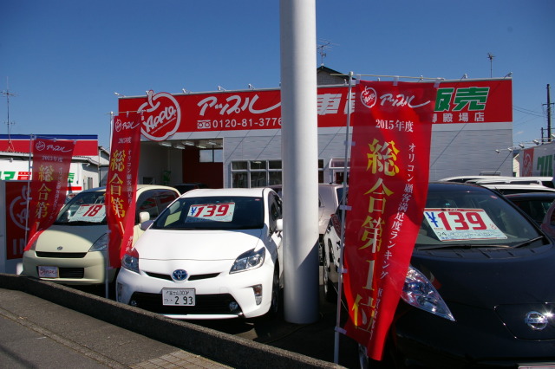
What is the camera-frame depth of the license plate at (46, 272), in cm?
665.0
